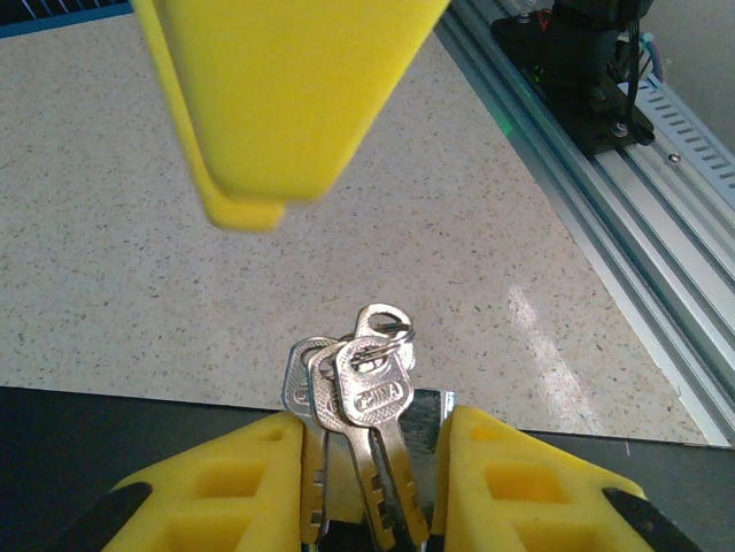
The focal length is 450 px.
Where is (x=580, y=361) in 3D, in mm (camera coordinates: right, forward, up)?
(145, 302, -59)

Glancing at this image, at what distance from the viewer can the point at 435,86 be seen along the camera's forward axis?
443mm

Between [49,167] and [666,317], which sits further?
[49,167]

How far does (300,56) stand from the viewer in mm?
46

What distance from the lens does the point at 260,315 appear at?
12.79 inches

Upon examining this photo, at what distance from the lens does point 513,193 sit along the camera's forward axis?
374mm

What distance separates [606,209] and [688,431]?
177 mm

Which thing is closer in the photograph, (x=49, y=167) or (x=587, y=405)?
(x=587, y=405)

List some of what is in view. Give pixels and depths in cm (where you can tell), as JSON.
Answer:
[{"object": "key", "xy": [373, 397], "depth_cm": 8.8}, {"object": "ring", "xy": [385, 328]}]

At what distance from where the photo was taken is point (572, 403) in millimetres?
289

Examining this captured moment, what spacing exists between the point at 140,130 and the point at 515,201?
351mm

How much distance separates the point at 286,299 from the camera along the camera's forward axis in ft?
1.085

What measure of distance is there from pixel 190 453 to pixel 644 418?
302mm

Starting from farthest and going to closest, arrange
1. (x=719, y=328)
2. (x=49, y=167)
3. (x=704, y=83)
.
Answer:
(x=704, y=83) > (x=49, y=167) > (x=719, y=328)

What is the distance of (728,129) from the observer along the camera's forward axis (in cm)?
40.9

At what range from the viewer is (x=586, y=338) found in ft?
1.019

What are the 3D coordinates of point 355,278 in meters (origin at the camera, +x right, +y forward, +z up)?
(-0.009, 0.338, -0.003)

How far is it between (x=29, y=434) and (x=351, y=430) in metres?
0.092
